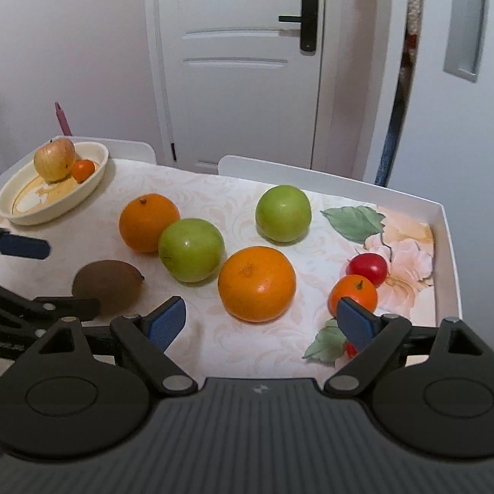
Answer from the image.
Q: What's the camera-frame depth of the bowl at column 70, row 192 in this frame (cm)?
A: 28.7 cm
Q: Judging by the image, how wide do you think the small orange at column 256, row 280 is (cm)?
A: 5.6 cm
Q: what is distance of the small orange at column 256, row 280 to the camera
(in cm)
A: 19.3 cm
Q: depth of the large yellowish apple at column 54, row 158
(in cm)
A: 32.5 cm
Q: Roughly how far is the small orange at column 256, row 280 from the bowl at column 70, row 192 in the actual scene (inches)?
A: 10.2 in
